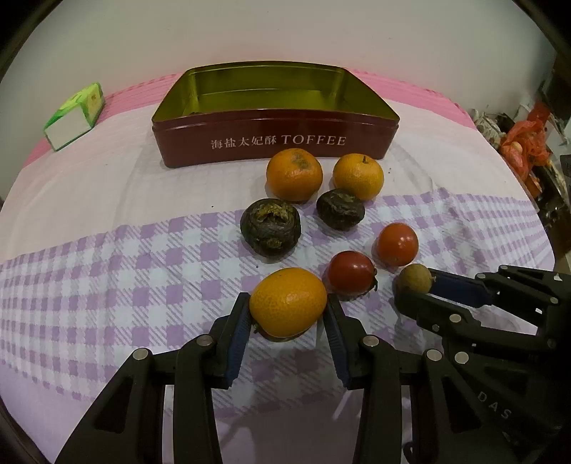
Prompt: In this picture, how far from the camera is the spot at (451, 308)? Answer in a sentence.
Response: The z-distance from the camera to the spot at (451, 308) is 0.090 metres.

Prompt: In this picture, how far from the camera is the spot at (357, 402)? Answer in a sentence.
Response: The z-distance from the camera to the spot at (357, 402) is 0.103 metres.

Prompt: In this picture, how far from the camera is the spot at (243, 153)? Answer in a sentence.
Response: The z-distance from the camera to the spot at (243, 153) is 0.184 metres.

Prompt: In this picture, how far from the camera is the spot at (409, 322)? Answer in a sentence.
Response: The z-distance from the camera to the spot at (409, 322) is 0.131 metres.

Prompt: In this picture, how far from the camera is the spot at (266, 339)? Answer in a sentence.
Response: The z-distance from the camera to the spot at (266, 339) is 0.119 metres.

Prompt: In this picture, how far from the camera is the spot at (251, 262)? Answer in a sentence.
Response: The z-distance from the camera to the spot at (251, 262) is 0.143 metres.

